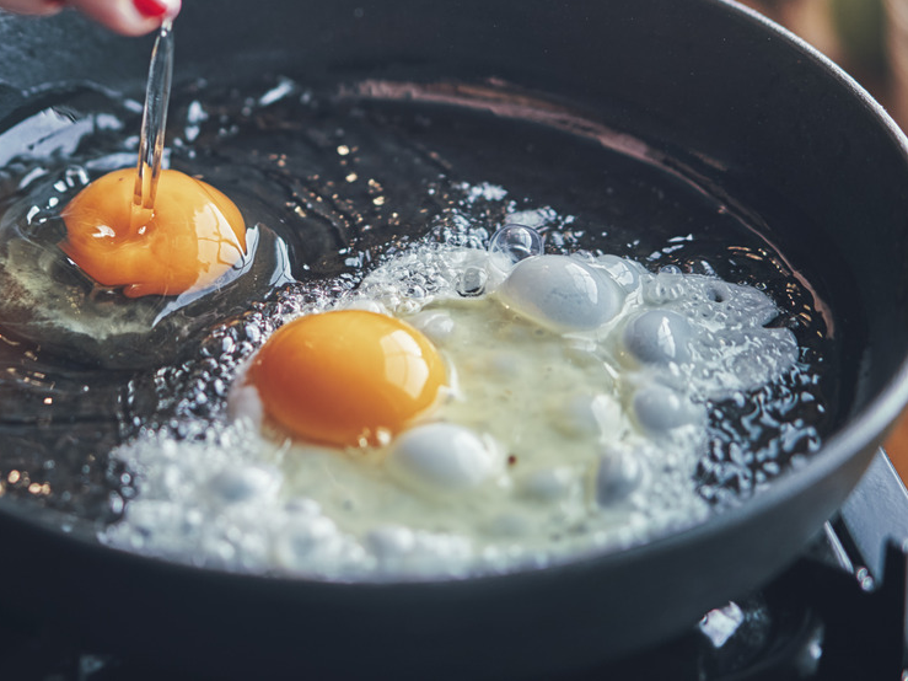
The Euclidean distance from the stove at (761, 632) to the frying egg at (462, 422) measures 8.3 centimeters.
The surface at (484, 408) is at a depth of 46.3 centimeters.
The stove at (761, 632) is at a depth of 43.5 centimeters.
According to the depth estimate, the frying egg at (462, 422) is 45.9 centimeters from the camera.
